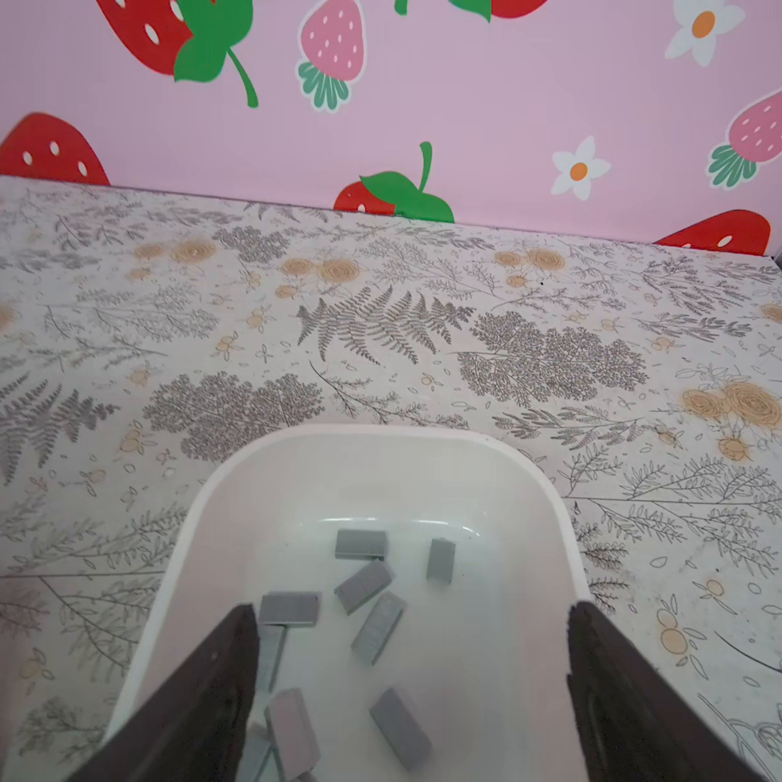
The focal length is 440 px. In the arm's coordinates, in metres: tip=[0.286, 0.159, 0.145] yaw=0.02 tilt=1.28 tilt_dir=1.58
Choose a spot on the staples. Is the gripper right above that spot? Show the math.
Staples: at (378, 626)
Going straight down, the gripper lands at: (398, 749)
Offset right in the image ≈ -0.011 m
Offset up in the image ≈ 0.044 m
Image right, in the arm's axes = (cos(yaw), sin(yaw)) = (cos(0.02), sin(0.02)) = (1.000, 0.020)
Image up, in the arm's axes = (-sin(yaw), cos(yaw)) = (-0.020, 1.000)
Move = offset right · image right + offset up · image up = -0.011 · (1.000, 0.020) + 0.044 · (-0.020, 1.000) = (-0.012, 0.044) m
Target = tip + move = (0.286, 0.159) + (-0.012, 0.044) = (0.274, 0.203) m
Distance to move = √((-0.012)² + 0.044²) = 0.046 m
Lined up (within 0.02 m)? 0.046 ≥ 0.02, so no
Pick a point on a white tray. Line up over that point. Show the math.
White tray: at (371, 434)
Going straight down, the gripper lands at: (398, 749)
Offset right in the image ≈ -0.016 m
Offset up in the image ≈ 0.108 m
Image right, in the arm's axes = (cos(yaw), sin(yaw)) = (cos(0.02), sin(0.02)) = (1.000, 0.020)
Image up, in the arm's axes = (-sin(yaw), cos(yaw)) = (-0.020, 1.000)
Move = offset right · image right + offset up · image up = -0.016 · (1.000, 0.020) + 0.108 · (-0.020, 1.000) = (-0.018, 0.108) m
Target = tip + move = (0.286, 0.159) + (-0.018, 0.108) = (0.268, 0.267) m
Distance to move = √((-0.018)² + 0.108²) = 0.109 m
Lined up before the move (within 0.02 m)? 0.109 ≥ 0.02, so no
